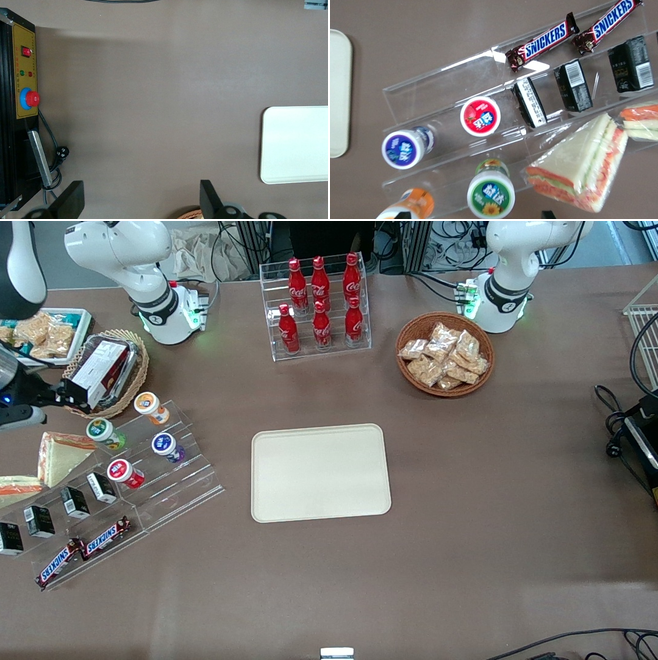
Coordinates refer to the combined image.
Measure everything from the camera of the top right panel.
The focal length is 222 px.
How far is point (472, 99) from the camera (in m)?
0.297
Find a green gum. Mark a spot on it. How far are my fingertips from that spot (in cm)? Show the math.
Where the fingertips would meet: pixel (478, 213), depth ≈ 15.5 cm
Green gum: pixel (491, 192), depth ≈ 24.9 cm
Ahead = object depth − fingertip depth = 24.9 − 15.5 = 9.4 cm
Right of the fingertips ≈ 0.8 cm
Down from the fingertips ≈ 0.9 cm
Straight-line distance = √(ahead² + right² + down²) = √(9.4² + 0.8² + 0.9²) = 9.5 cm
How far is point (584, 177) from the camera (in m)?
0.230
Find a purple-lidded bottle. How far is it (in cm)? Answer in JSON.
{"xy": [404, 148], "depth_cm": 30.8}
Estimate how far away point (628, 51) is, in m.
0.312
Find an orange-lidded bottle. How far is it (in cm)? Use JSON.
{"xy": [419, 202], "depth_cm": 30.3}
